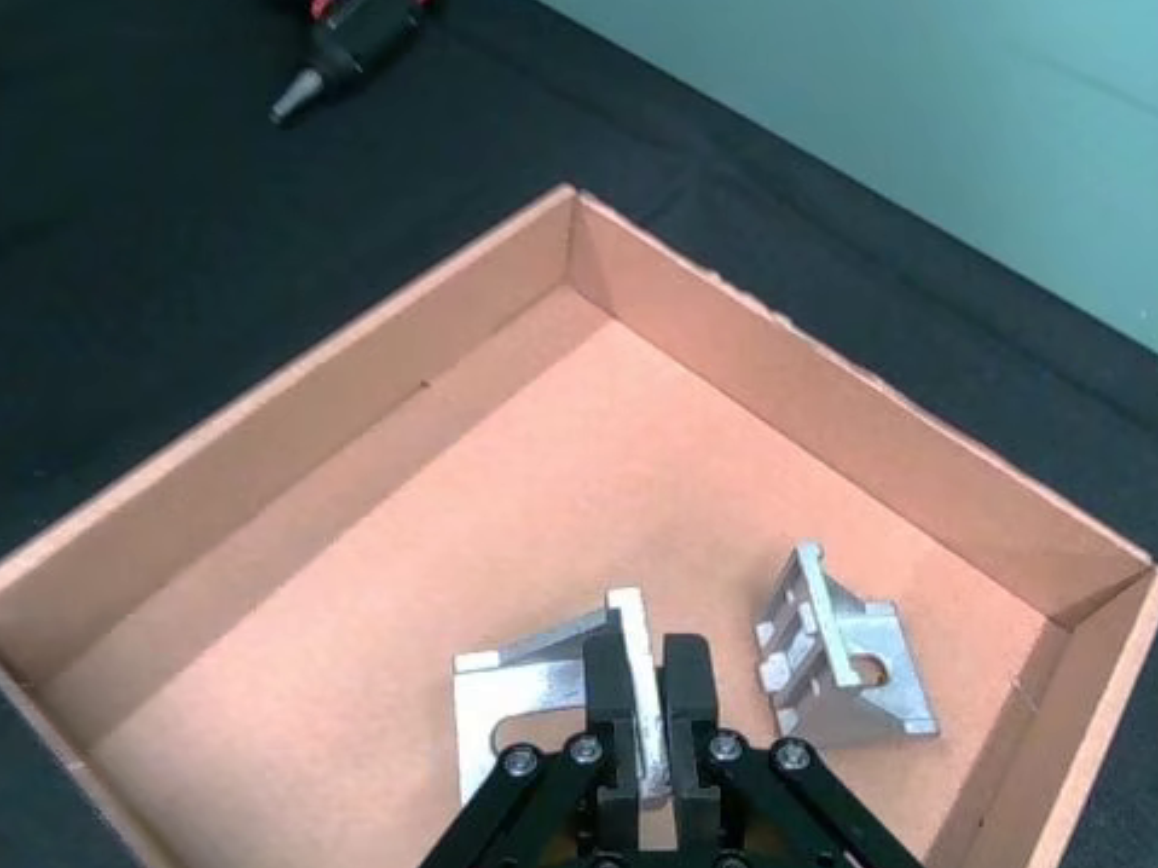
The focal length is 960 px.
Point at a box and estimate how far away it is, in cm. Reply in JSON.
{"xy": [566, 419], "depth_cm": 29.3}
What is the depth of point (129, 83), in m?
0.380
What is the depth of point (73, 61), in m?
0.385
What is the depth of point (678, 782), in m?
0.132
